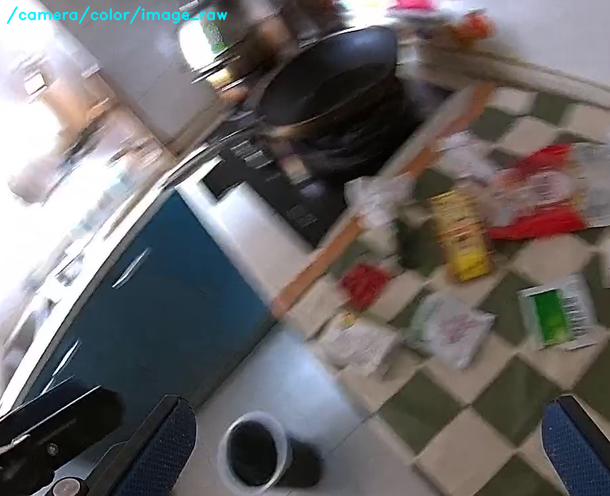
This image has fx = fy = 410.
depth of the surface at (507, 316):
392 millimeters
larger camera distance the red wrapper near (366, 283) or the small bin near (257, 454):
The small bin
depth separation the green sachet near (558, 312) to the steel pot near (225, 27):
468 millimeters
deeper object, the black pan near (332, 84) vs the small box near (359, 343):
The black pan
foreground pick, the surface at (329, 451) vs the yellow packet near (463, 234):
The yellow packet near (463, 234)
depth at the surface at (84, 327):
1214 millimeters
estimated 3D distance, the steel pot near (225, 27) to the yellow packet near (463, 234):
707 millimeters
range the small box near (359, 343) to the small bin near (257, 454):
974 millimeters
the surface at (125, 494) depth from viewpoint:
72 millimeters
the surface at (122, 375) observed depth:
1367 millimeters
